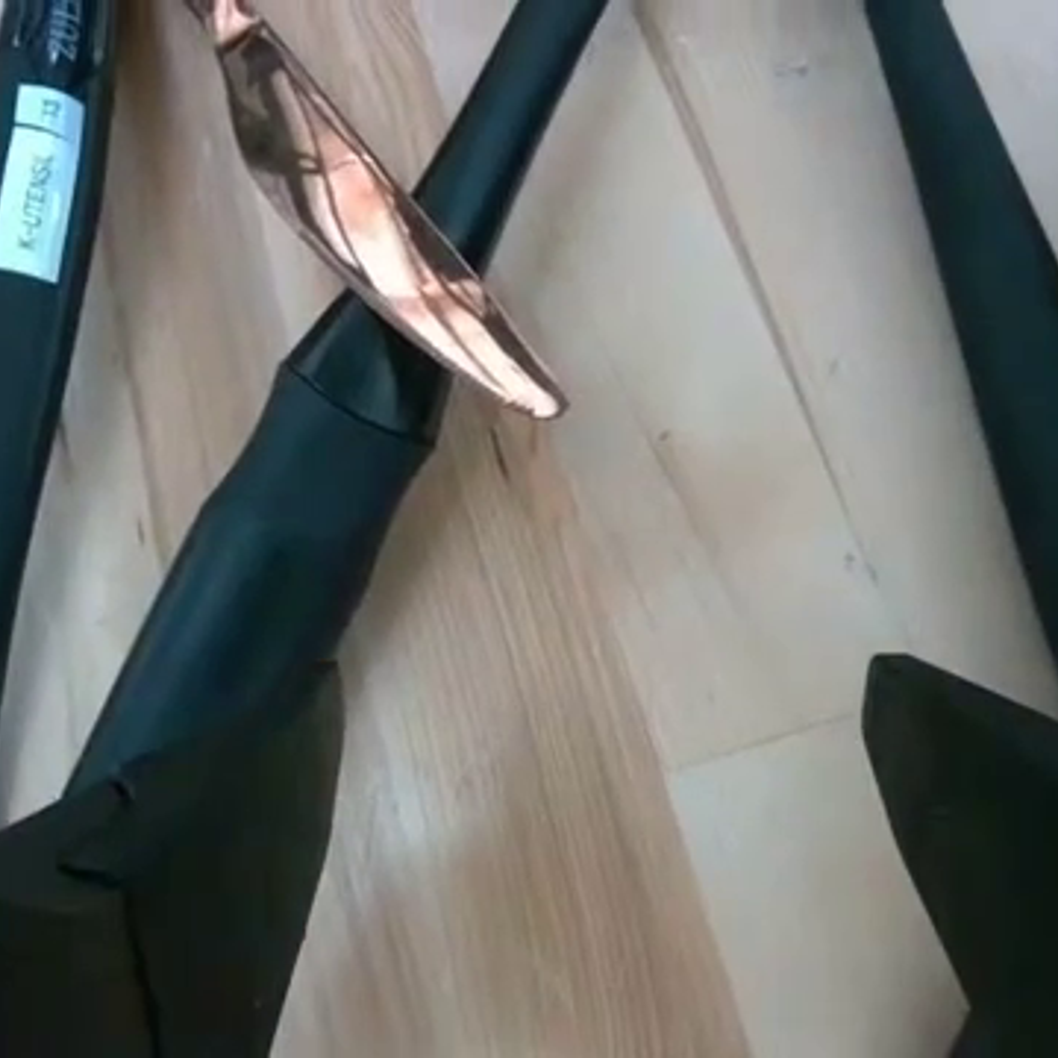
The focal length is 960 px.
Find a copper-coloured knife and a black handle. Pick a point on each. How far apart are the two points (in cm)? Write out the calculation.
Copper-coloured knife: at (365, 218), depth ≈ 15.7 cm
Black handle: at (295, 545), depth ≈ 15.2 cm
Offset in the image plane ≈ 5.5 cm
Depth offset = 15.7 - 15.2 = 0.5 cm
Straight-line distance = √(offset in the image plane² + depth offset²) = √(5.5² + 0.5²) = 5.5 cm
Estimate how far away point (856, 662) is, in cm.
15.6
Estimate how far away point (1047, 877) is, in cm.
7.6
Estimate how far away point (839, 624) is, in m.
0.158
